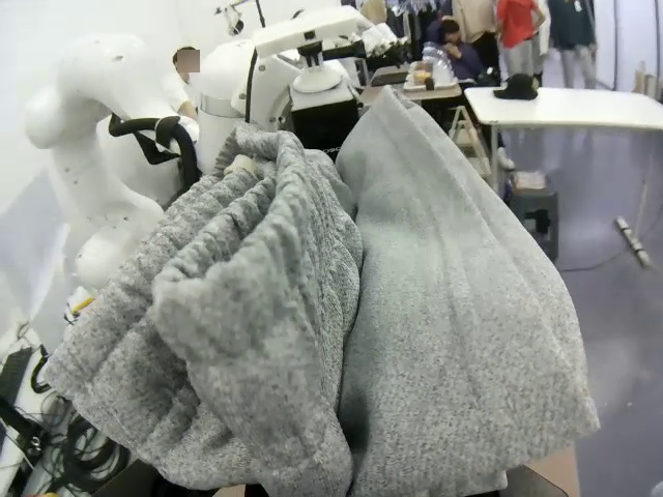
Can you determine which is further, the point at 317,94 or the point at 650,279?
the point at 650,279

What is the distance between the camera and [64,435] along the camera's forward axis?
70.1 centimetres

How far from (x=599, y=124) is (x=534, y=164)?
1653mm

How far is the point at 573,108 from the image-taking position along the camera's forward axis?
1395mm

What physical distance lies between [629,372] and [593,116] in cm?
113.8

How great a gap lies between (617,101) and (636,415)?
1.51 metres

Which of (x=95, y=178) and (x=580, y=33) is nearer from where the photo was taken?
(x=95, y=178)

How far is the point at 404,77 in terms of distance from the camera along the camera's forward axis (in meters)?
2.41

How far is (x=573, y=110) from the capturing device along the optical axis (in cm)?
138.7

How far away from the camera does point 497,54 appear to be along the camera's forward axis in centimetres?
321.8

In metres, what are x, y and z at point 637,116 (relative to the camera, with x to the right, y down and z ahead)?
(1.423, -0.668, 1.236)

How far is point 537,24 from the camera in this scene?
280.3 cm

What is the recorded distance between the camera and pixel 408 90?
2.00 m

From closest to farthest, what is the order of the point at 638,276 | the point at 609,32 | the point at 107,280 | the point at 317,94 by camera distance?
the point at 317,94, the point at 107,280, the point at 638,276, the point at 609,32

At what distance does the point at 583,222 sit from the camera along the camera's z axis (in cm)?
205.2

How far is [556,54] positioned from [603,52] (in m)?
1.73

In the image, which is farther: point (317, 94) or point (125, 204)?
point (125, 204)

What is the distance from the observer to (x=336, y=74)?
0.28m

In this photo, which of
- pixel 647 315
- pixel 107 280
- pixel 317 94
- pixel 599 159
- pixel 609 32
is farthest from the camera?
pixel 609 32

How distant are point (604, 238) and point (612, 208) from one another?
0.40 meters

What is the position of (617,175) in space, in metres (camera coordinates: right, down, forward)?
(2.320, -0.685, 2.371)

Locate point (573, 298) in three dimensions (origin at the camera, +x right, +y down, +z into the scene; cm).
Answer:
(122.1, 19.7, 162.5)

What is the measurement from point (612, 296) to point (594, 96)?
3.465 ft
